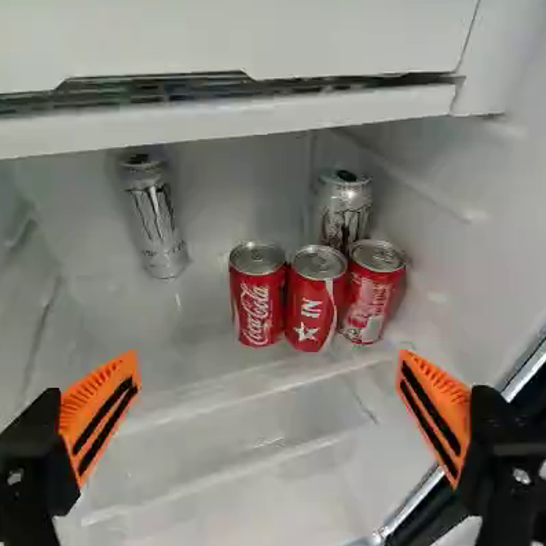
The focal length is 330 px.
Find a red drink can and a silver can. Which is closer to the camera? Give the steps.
Red drink can: at (378, 266), depth ≈ 30.7 cm
Silver can: at (161, 245), depth ≈ 42.0 cm
Compare the depths: 30.7 < 42.0
Closer to the camera: red drink can
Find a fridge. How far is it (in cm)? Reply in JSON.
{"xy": [504, 83], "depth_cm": 20.0}
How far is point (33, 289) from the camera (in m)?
0.375
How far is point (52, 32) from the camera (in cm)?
12.2
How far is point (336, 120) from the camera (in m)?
0.186
